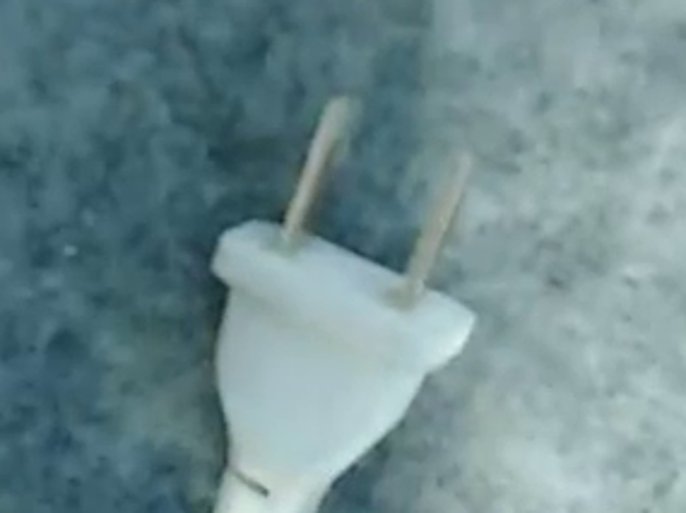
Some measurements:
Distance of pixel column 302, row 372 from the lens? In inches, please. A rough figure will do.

About 4 inches from the camera.

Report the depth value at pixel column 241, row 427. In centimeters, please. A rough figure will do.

10 centimeters from the camera.

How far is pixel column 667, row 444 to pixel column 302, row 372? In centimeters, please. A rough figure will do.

4 centimeters or so.

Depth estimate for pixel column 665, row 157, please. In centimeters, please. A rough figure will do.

Roughly 11 centimeters from the viewpoint.

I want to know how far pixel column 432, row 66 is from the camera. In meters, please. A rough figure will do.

Around 0.10 meters.

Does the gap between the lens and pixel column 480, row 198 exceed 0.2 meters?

No.

